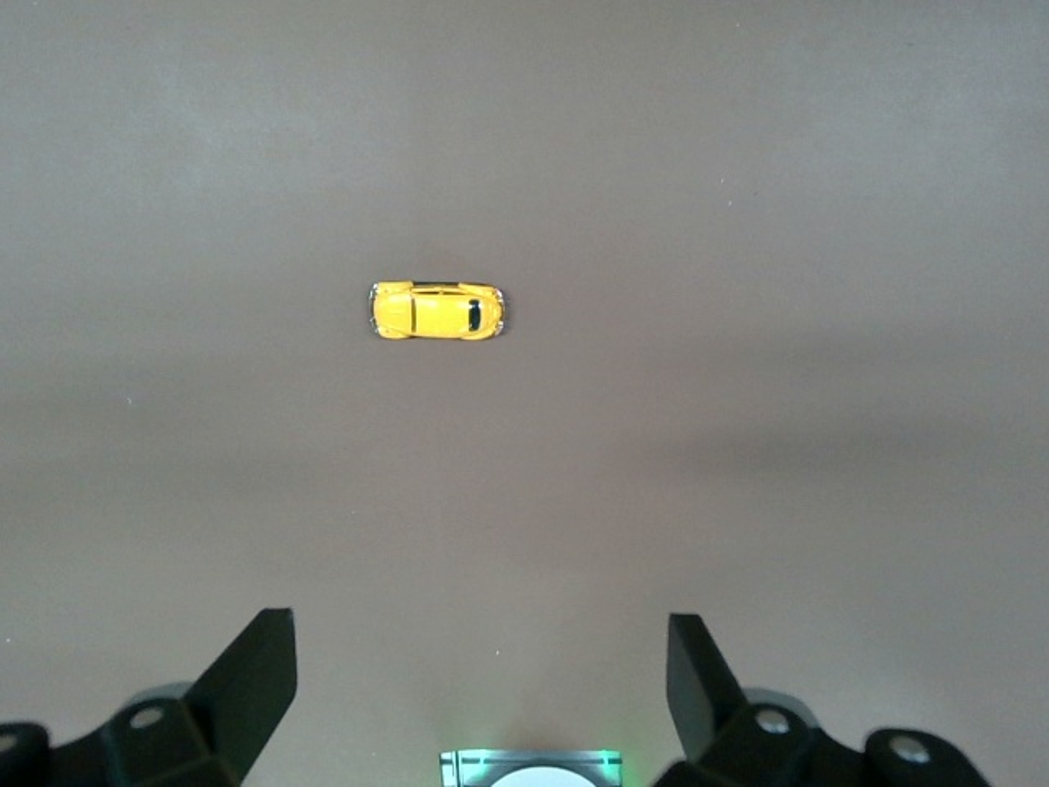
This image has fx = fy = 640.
check: width of the car at (410, 310) < 11 cm? yes
In the real world, how long is the car at (410, 310) (centimetres)? No need to be exact. ~11 cm
Estimate the distance from the camera to the car at (410, 310). (in centimetres) No need to be exact. ~52 cm
